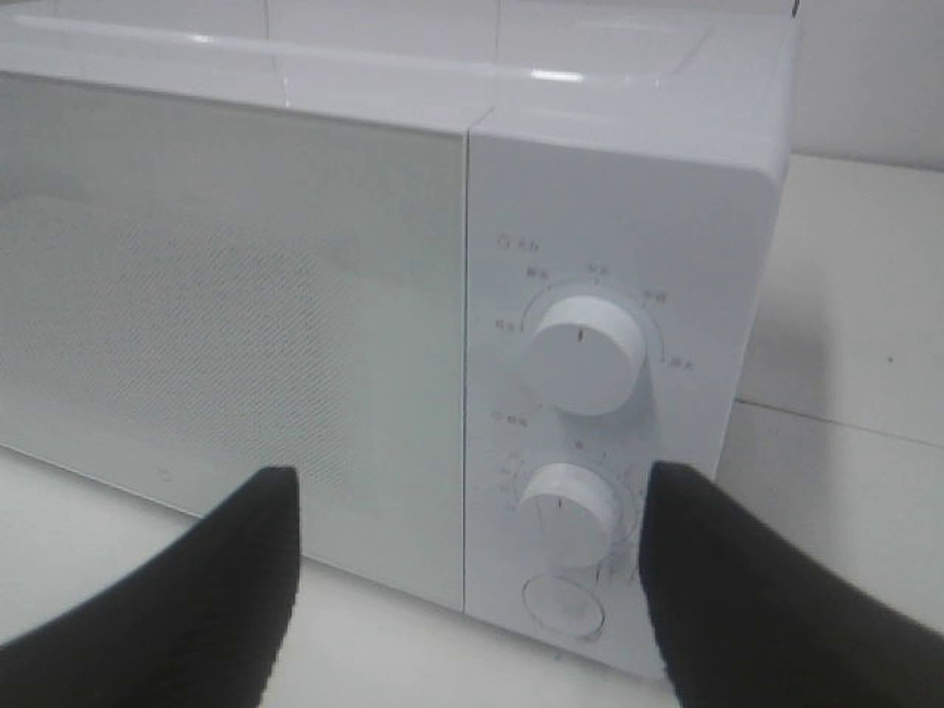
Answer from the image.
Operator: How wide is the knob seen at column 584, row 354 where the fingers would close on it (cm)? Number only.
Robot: 3.5
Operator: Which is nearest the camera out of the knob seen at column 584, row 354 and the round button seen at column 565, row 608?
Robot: knob
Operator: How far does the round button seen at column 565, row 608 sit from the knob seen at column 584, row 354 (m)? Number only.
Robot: 0.144
